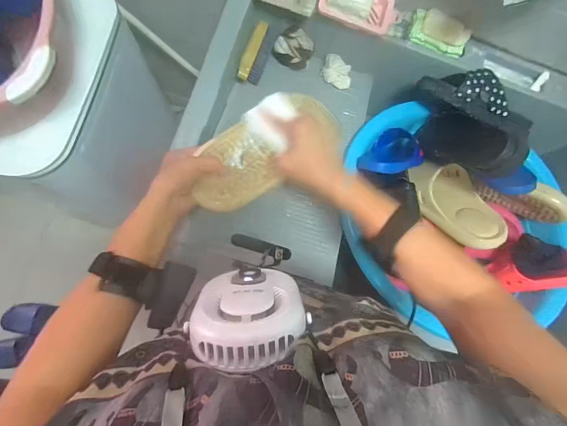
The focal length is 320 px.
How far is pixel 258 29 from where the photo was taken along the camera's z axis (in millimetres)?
571

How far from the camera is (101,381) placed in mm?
204

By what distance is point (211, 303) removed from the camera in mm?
233

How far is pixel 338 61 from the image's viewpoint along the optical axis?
617mm

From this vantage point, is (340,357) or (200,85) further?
(200,85)

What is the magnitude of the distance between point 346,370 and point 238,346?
6.7cm

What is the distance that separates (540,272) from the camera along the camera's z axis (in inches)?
21.51

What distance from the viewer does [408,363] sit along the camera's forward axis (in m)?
0.183

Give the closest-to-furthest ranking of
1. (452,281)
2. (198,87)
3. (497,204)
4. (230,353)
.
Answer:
(230,353), (452,281), (198,87), (497,204)

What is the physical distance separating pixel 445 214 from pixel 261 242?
0.362m

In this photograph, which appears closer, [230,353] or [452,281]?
[230,353]

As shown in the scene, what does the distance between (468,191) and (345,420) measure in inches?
22.48

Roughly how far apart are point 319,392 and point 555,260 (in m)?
0.564

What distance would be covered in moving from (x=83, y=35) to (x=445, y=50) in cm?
66.6

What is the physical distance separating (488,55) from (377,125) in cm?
23.2

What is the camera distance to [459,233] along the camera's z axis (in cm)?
57.9

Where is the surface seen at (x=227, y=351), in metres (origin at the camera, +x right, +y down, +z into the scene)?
(-0.035, 0.087, 0.199)

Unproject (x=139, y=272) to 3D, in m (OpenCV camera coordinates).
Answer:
(-0.153, 0.063, 0.335)

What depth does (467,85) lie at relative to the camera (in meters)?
0.536

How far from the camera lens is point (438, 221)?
594mm

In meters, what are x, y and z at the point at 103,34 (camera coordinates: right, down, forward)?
(-0.345, -0.343, 0.608)

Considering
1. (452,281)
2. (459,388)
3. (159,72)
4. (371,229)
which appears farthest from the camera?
(159,72)

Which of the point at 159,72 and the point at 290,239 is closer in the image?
the point at 290,239
